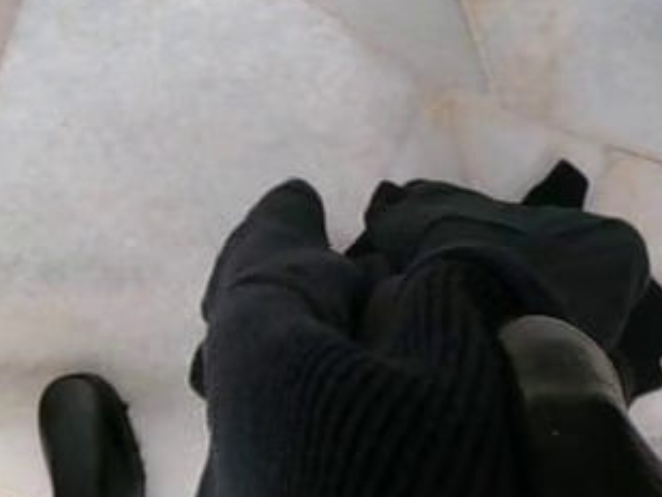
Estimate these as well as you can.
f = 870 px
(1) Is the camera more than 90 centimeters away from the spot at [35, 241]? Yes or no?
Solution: No.
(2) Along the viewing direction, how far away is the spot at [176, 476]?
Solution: 64.4 centimeters.
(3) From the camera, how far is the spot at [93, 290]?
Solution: 66.2 centimeters.
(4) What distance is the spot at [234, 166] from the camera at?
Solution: 65.9 centimeters.
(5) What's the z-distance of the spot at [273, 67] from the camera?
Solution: 66.3 centimeters.
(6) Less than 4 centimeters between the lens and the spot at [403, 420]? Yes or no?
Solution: No.
